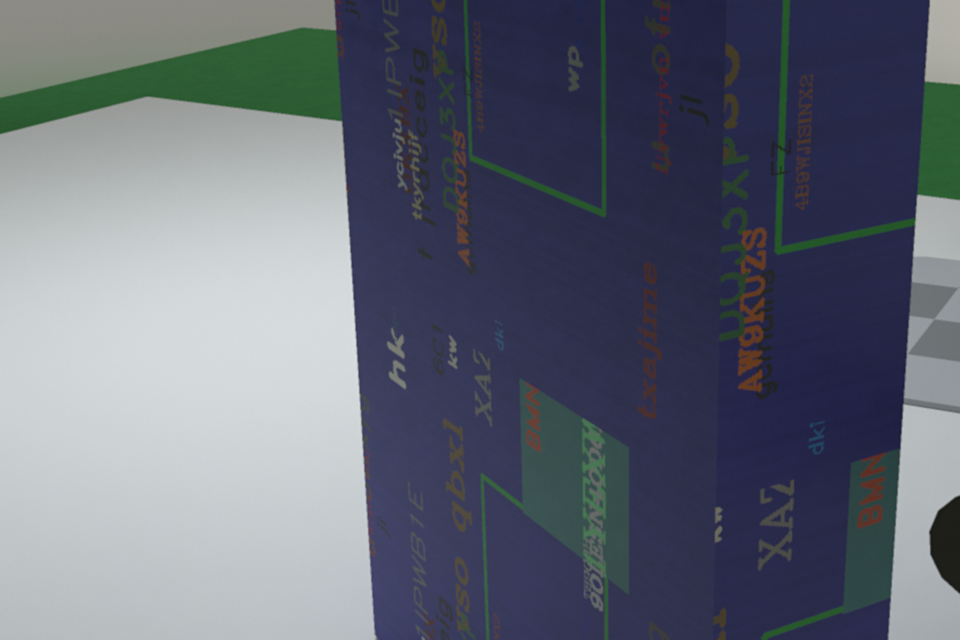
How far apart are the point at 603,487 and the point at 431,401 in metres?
0.09

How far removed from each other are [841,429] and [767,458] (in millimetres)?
21

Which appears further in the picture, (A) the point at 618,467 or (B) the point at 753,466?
(A) the point at 618,467

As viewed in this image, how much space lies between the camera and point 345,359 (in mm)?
789

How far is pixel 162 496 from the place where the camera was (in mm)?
648

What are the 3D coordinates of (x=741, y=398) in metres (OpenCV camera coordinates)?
(0.055, 0.017, 0.328)

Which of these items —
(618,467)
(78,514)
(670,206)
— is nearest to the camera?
(670,206)

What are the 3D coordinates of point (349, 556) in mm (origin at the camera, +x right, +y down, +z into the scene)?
(-50, 90, 593)

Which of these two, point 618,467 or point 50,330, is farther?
point 50,330

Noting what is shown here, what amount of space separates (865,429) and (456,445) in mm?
136

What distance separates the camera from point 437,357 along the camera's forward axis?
44.7 cm

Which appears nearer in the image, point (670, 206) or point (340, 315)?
point (670, 206)

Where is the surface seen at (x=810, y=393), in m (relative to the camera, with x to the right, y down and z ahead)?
(0.072, 0.016, 0.337)

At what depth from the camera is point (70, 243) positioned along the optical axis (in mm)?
999

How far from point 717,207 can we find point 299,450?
0.40m

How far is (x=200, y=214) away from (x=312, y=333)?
0.26 metres

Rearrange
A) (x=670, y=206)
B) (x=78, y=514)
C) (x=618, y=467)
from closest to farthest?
(x=670, y=206)
(x=618, y=467)
(x=78, y=514)

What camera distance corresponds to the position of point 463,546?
456mm

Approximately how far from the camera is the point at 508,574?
1.418 feet

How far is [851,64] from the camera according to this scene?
1.037ft

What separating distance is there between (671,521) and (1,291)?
651 mm

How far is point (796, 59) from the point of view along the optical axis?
12.16 inches

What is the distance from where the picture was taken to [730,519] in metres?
0.34
